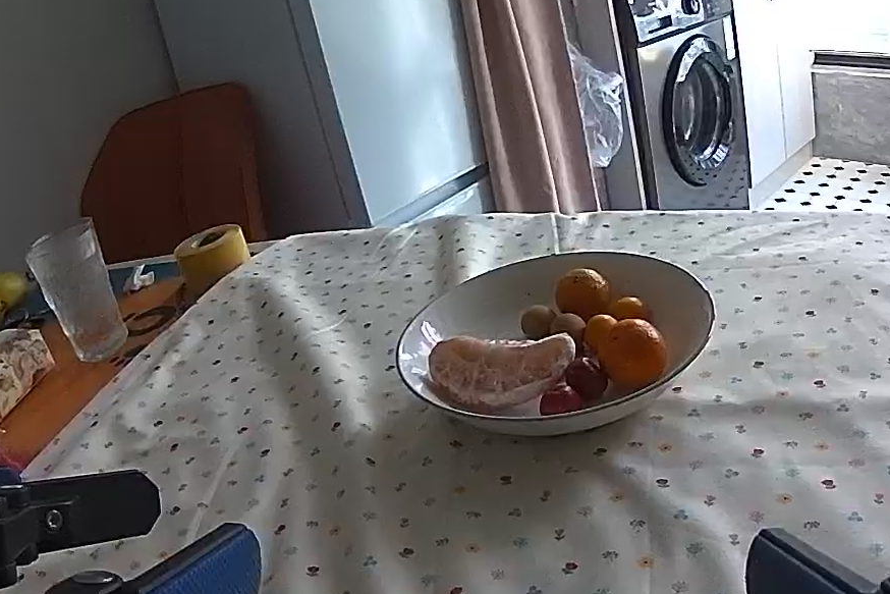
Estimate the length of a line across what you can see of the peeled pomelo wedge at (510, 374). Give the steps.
True span ≈ 8.7 cm
Opposite edges: (426, 374), (563, 375)
Apparent span = √((563 − 426)² + (375 − 374)²) = 137 px
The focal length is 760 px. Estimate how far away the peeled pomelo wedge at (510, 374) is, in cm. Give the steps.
Distance from the camera = focal length × true span ÷ apparent span = 760 × 8.7 ÷ 137 = 48.3 cm
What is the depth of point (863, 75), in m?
2.469
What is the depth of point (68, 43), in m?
1.266
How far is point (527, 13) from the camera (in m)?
1.399
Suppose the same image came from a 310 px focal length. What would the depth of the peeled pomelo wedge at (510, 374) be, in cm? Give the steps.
Distance from the camera = focal length × true span ÷ apparent span = 310 × 8.7 ÷ 137 = 19.7 cm
